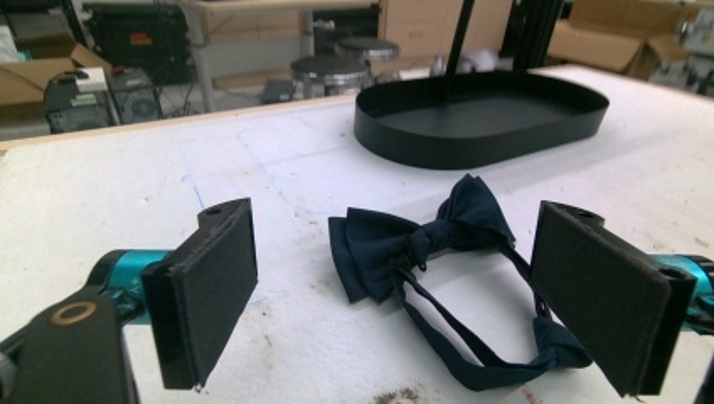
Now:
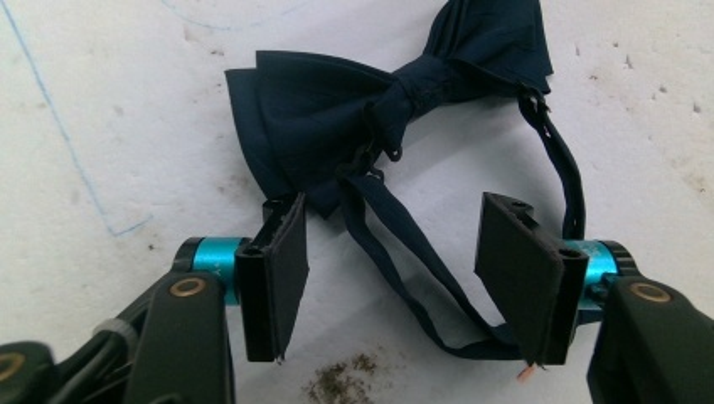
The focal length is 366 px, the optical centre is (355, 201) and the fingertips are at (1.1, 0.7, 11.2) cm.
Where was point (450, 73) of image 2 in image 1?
[452, 226]
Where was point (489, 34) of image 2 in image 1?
[471, 212]
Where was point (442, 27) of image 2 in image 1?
[444, 208]
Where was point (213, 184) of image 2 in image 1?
[307, 283]
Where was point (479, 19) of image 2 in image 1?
[464, 206]
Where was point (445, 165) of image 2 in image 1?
[455, 283]
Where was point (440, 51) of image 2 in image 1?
[445, 216]
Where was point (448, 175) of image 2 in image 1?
[458, 288]
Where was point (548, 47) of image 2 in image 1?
[511, 229]
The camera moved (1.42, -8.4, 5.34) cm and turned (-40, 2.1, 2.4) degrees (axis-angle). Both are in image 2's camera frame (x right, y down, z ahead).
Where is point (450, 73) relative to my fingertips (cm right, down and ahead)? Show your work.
Match in image 1: (452, 226)
Lens distortion: small
Corrected for the turn = (452, 226) rotated by (40, -2.1, -2.4) degrees = (453, -70)
Shift in y = -70 - 73 = -143 px
Pixels from centre = -70 - 201 = -271 px
Depth = (focal length * move down - pixels from centre * move ahead) / shift = (366 * (-8.4) - (-271) * 5.34) / (-143) = (-3074.4 - (-1447.14)) / (-143) = -1627.26 / (-143) = 11.4 cm
Right of the camera = (x - centre x) * depth / focal length = (450 - 355) * 11.4 / 366 = 3.0 cm
Down from the camera = (y - centre y) * depth / focal length = (73 - 201) * 11.4 / 366 = -4.0 cm
Offset = (right, down, depth) - fingertips = (3.0, -4.0, 11.4) - (1.1, 0.7, 11.2) = (1.9, -4.7, 0.2) cm
Would the fingertips close on that exact spot? no
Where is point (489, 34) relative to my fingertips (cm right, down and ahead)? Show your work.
Match in image 1: (471, 212)
Lens distortion: small
Corrected for the turn = (471, 212) rotated by (40, -2.1, -2.4) degrees = (480, -93)
Shift in y = -93 - 34 = -127 px
Pixels from centre = -93 - 201 = -294 px
Depth = (focal length * move down - pixels from centre * move ahead) / shift = (366 * (-8.4) - (-294) * 5.34) / (-127) = (-3074.4 - (-1569.96)) / (-127) = -1504.44 / (-127) = 11.8 cm
Right of the camera = (x - centre x) * depth / focal length = (489 - 355) * 11.8 / 366 = 4.3 cm
Down from the camera = (y - centre y) * depth / focal length = (34 - 201) * 11.8 / 366 = -5.4 cm
Offset = (right, down, depth) - fingertips = (4.3, -5.4, 11.8) - (1.1, 0.7, 11.2) = (3.2, -6.1, 0.6) cm
Would the fingertips close on that exact spot? no
